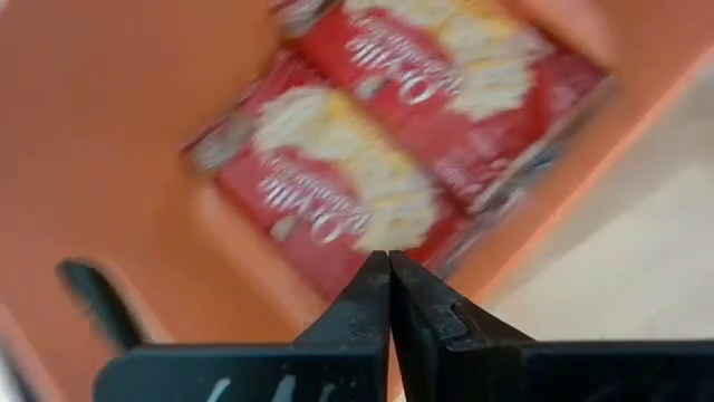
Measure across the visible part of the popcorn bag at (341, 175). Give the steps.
Actual size ≈ 8.0 cm
Opposite edges: (275, 242), (383, 135)
Apparent size = √((383 - 275)² + (242 - 135)²) = 152 px
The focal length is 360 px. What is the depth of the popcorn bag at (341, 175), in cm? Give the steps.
Depth = focal length · actual size / apparent size = 360 · 8.0 / 152 = 18.9 cm
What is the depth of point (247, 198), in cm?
19.8
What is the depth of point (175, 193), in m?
0.21
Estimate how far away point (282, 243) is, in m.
0.19
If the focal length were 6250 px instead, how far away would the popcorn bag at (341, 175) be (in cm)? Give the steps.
Depth = focal length · actual size / apparent size = 6250 · 8.0 / 152 = 328.9 cm
